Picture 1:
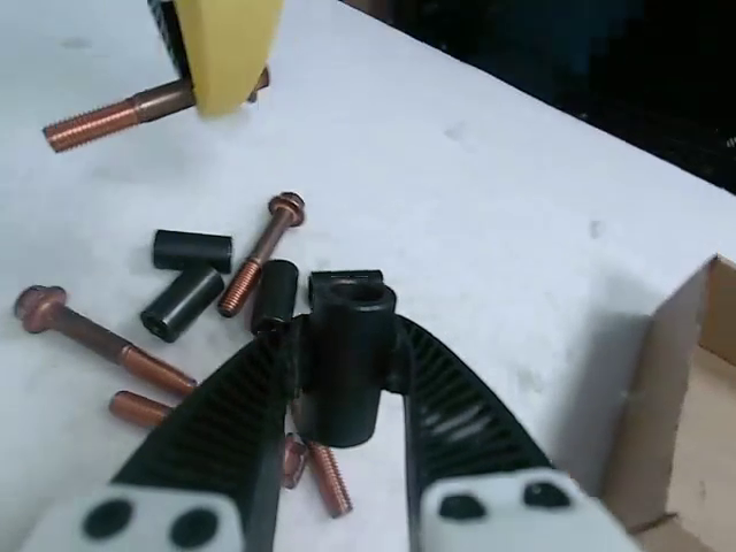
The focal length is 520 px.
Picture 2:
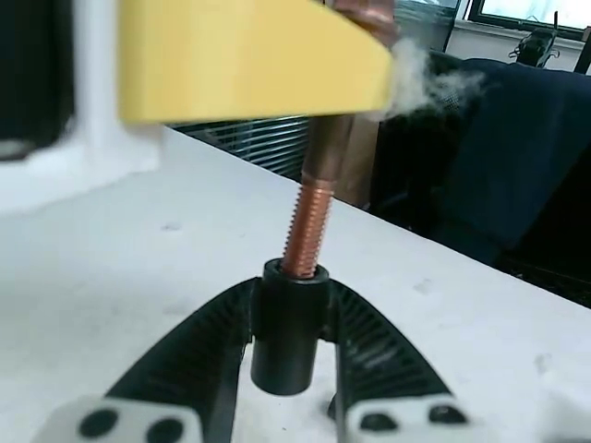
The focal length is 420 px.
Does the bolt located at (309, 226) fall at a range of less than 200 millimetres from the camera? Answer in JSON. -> {"answer": true}
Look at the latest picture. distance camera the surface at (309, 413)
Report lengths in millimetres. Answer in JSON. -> {"answer_mm": 244}
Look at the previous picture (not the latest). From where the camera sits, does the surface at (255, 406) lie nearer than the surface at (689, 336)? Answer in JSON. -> {"answer": true}
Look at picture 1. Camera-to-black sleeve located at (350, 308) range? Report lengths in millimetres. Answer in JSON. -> {"answer_mm": 117}
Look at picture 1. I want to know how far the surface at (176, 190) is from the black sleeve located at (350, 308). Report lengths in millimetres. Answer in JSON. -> {"answer_mm": 205}
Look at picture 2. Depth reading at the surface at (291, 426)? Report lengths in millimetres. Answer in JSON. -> {"answer_mm": 235}
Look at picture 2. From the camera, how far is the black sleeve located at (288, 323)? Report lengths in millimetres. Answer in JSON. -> {"answer_mm": 117}
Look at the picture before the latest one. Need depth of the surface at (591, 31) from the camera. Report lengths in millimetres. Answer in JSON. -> {"answer_mm": 454}
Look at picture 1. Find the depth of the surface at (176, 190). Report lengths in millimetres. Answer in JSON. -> {"answer_mm": 285}
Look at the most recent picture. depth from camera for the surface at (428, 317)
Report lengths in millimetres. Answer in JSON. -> {"answer_mm": 337}
